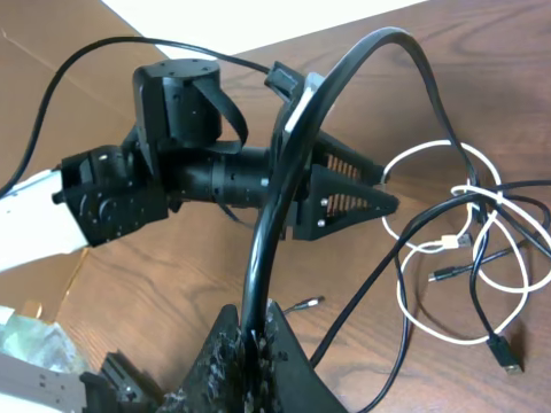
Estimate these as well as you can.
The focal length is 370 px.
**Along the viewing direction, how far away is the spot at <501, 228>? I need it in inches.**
16

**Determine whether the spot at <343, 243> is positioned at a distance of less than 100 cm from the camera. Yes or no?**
yes

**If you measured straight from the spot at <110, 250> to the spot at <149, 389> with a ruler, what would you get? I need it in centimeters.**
41

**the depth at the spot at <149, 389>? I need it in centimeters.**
60

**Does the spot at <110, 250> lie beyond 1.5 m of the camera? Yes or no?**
no

